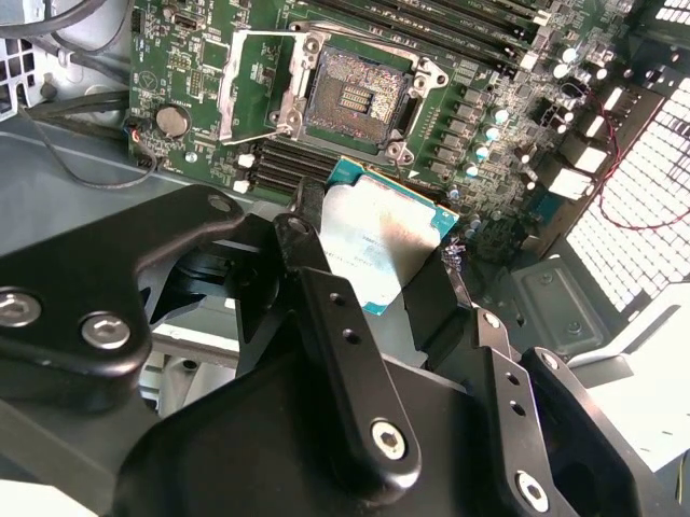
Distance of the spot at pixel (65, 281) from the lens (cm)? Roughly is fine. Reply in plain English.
The distance from the camera to the spot at pixel (65, 281) comes out to 7 cm.

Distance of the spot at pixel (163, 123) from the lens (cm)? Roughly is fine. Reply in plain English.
The distance from the camera to the spot at pixel (163, 123) comes out to 28 cm.

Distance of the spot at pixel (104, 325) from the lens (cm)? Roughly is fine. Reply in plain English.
The distance from the camera to the spot at pixel (104, 325) comes out to 6 cm.

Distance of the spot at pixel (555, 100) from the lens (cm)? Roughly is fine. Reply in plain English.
The distance from the camera to the spot at pixel (555, 100) comes out to 27 cm.

